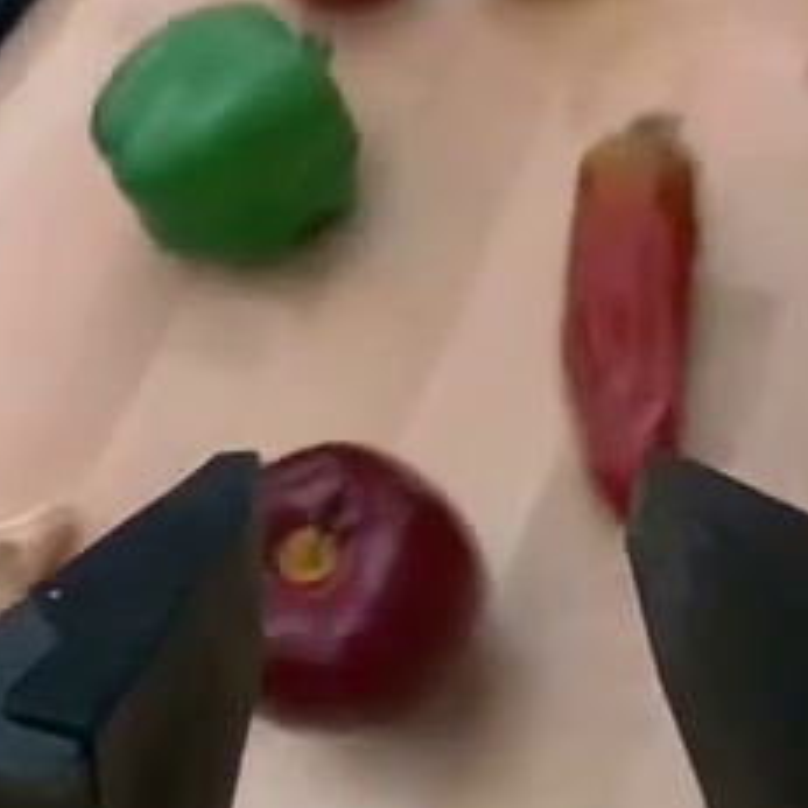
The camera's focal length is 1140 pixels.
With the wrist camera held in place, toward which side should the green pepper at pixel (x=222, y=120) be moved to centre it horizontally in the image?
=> Right
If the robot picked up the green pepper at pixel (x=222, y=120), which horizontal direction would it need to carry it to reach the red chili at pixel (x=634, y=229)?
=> Right
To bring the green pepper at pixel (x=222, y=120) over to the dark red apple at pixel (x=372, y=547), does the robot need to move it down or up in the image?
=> Down
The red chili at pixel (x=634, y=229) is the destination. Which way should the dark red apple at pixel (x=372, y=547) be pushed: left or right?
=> Right
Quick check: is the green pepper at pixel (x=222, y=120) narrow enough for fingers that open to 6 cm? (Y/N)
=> N
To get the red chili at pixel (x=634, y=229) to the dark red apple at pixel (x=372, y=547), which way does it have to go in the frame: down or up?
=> Down
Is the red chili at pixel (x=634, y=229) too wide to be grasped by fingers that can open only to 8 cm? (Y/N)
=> N
